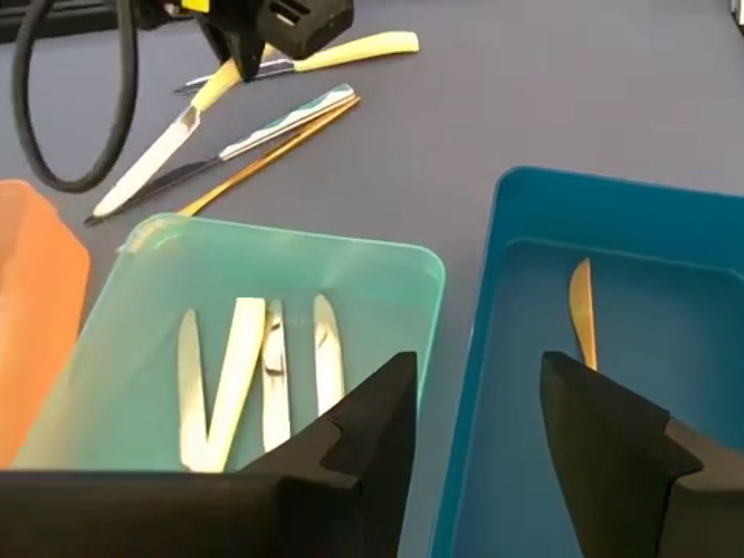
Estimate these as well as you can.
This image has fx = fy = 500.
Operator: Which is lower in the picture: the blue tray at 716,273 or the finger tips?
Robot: In the picture, the finger tips appear lower than the blue tray at 716,273.
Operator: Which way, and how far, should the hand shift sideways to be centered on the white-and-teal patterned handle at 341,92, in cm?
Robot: My estimate is 8.4 cm to the left.
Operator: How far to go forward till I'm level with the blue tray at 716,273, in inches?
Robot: 8.5 in more.
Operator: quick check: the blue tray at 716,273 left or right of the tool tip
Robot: I'd say right.
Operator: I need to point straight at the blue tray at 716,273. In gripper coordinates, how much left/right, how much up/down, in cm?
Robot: It's 17.9 cm to the right and 5.1 cm down in the gripper's frame.
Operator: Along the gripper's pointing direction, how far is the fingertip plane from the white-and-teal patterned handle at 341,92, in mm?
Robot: 343 mm or so.
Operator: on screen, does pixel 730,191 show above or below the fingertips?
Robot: Pixel 730,191 appears above the fingertips in the photo.
